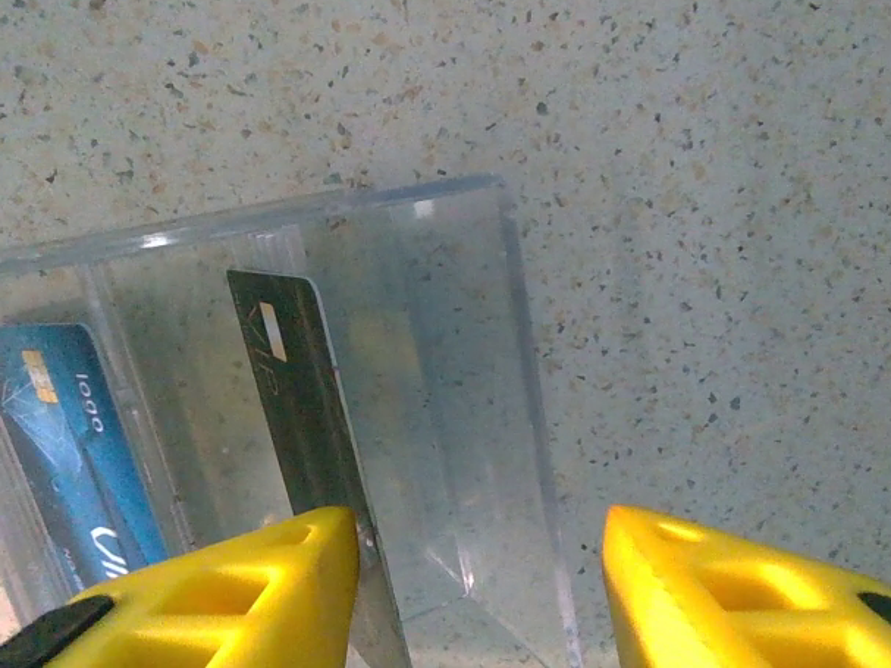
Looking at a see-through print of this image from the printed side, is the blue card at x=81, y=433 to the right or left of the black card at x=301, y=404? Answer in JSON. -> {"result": "left"}
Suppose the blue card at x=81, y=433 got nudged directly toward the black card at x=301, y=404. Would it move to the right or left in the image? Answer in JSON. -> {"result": "right"}
